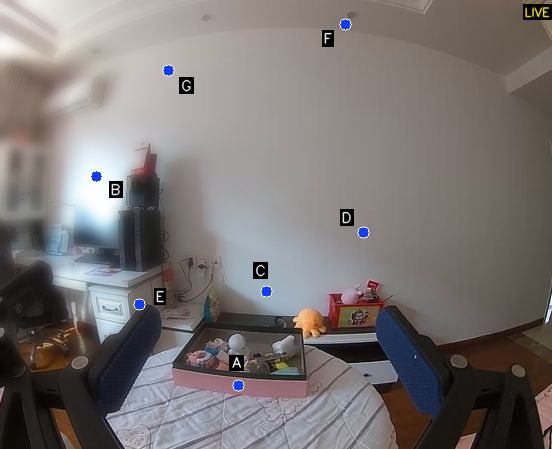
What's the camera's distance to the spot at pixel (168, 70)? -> Approx. 1.71 m.
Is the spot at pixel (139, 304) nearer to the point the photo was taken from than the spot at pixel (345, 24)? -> Yes.
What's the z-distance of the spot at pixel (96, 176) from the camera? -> Approx. 1.73 m.
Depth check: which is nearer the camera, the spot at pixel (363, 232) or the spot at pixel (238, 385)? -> The spot at pixel (238, 385).
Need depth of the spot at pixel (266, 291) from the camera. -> Approx. 1.68 m.
